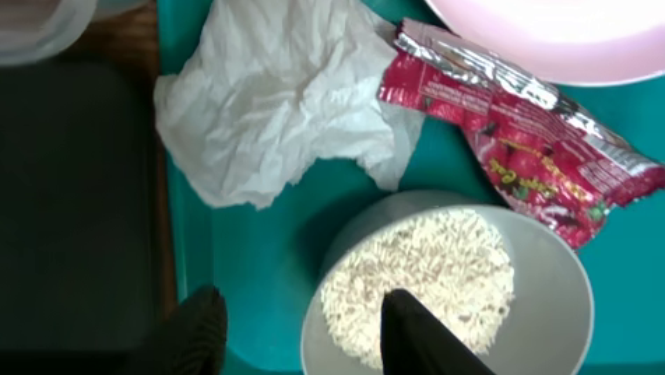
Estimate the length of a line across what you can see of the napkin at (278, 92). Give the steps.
Actual size ≈ 10.1 cm
Opposite edges: (199, 44), (405, 171)
Apparent size = √((405 - 199)² + (171 - 44)²) = 242 px
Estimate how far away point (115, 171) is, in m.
0.20
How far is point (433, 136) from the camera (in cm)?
20.7
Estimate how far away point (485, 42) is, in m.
0.17
